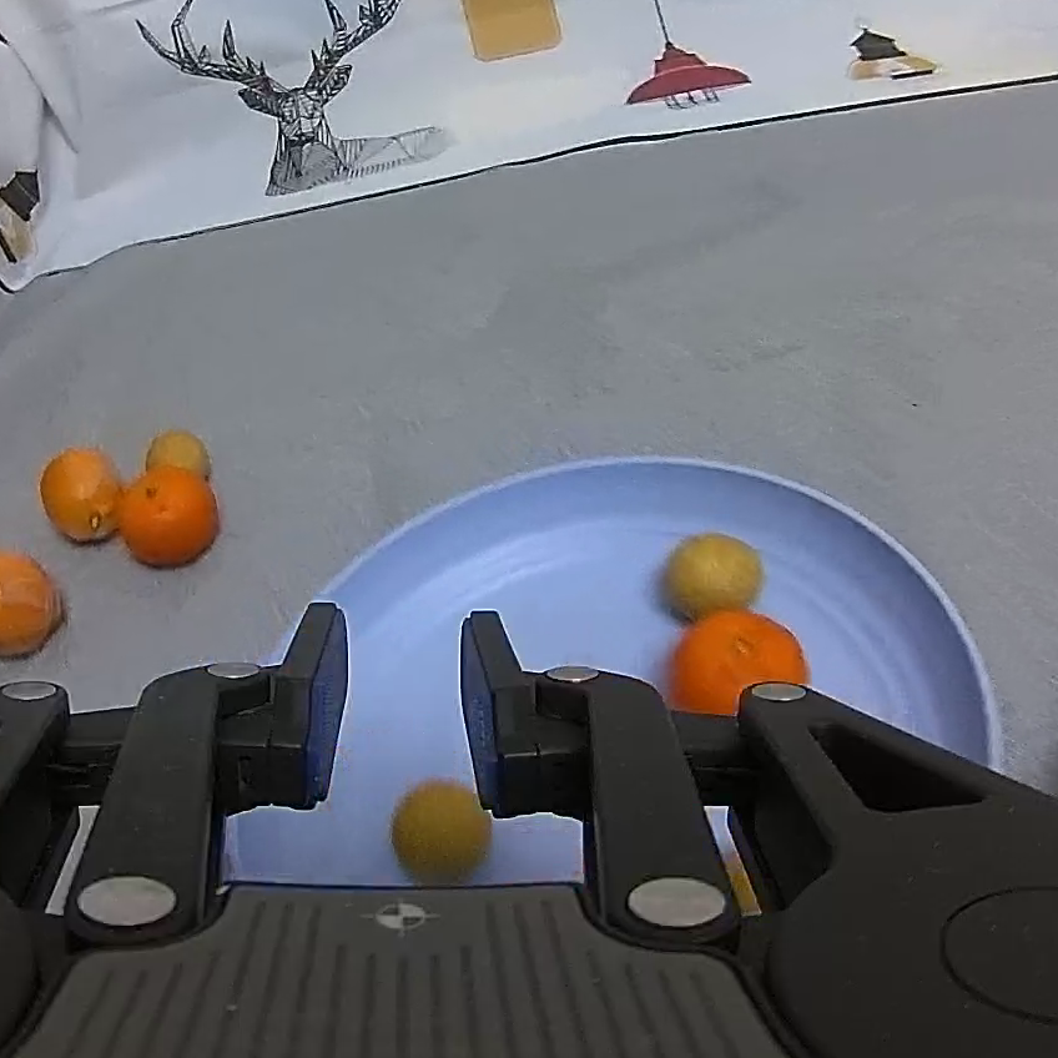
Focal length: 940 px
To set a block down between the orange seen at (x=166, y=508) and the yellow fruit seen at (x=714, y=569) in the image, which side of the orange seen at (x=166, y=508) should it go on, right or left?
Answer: right
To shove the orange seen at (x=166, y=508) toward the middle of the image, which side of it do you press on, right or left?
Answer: left
